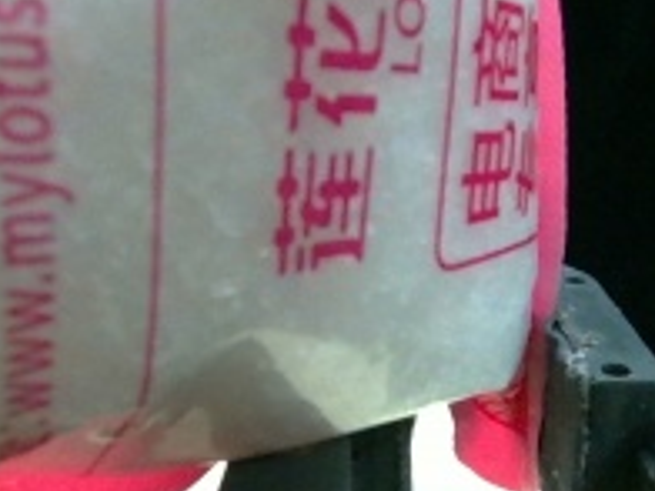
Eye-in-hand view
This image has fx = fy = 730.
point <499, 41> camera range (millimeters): 65
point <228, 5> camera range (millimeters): 51
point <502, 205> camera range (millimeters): 72
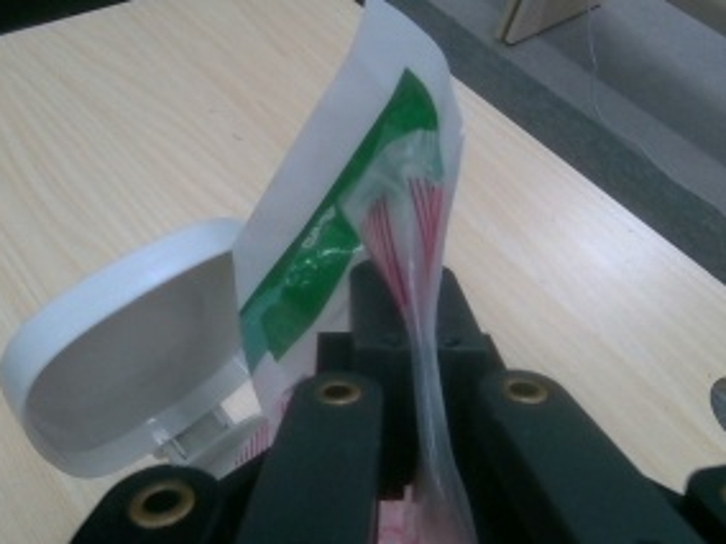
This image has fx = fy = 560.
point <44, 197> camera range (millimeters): 336
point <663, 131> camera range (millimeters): 1502
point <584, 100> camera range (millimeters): 1514
